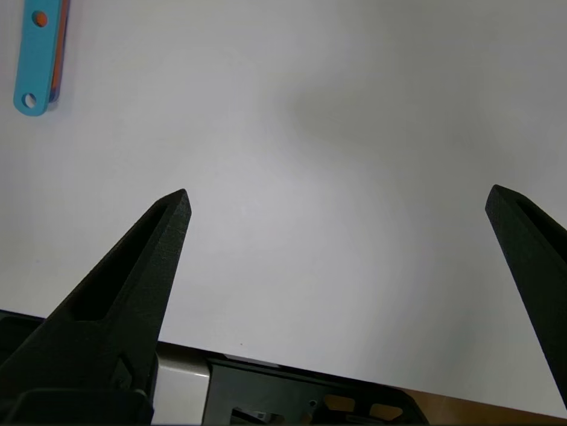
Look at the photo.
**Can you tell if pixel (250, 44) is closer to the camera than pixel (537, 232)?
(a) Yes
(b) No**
b

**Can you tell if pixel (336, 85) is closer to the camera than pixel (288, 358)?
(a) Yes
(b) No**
a

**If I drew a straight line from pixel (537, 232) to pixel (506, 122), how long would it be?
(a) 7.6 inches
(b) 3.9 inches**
a

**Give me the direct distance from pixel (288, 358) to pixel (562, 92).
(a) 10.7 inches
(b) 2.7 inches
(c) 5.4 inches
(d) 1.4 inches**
a

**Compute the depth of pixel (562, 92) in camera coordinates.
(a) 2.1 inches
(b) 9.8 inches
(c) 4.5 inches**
b

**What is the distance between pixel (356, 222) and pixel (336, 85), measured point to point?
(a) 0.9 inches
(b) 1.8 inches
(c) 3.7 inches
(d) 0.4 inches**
c

